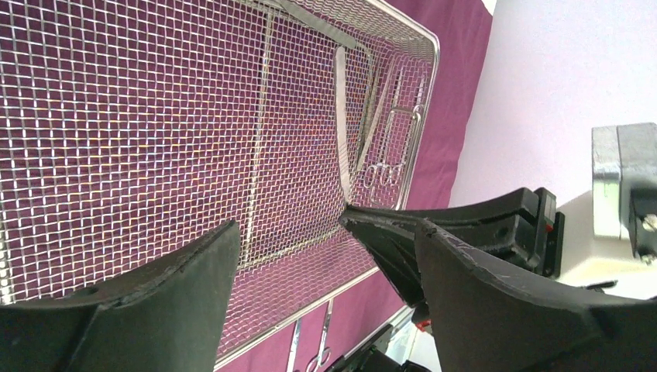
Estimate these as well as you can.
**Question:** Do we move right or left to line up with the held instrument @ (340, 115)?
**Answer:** right

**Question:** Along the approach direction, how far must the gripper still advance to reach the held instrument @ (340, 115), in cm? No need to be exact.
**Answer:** 19

